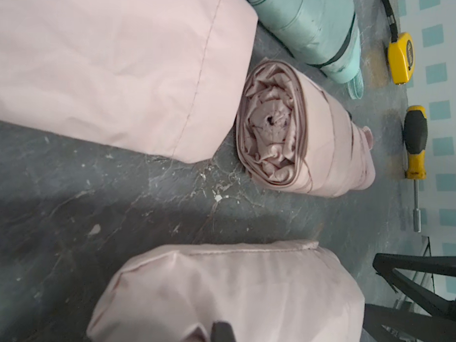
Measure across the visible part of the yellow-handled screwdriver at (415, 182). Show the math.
Actual span ≈ 18.0 cm
Edges: (415, 106), (415, 231)
Apparent span = 231 - 106 = 125 px
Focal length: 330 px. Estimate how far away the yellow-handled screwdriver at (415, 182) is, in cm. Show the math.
Distance from the camera = focal length * actual span / apparent span = 330 * 18.0 / 125 = 47.5 cm
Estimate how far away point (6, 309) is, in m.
0.098
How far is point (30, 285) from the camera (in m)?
0.104
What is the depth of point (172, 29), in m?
0.126
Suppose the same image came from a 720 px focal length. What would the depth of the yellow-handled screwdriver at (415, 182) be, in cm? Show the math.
Distance from the camera = focal length * actual span / apparent span = 720 * 18.0 / 125 = 103.7 cm
